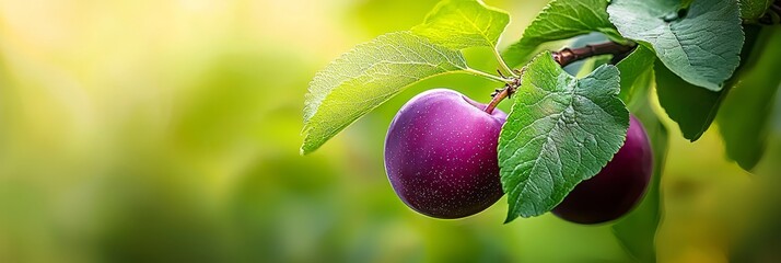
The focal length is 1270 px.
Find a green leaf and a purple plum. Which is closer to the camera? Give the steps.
Green leaf: pixel (558, 135), depth ≈ 46.4 cm
Purple plum: pixel (444, 155), depth ≈ 52.3 cm
Depths: 46.4 < 52.3
Answer: green leaf
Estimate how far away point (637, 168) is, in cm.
62.1
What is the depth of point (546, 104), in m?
0.472
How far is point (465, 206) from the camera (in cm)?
52.7
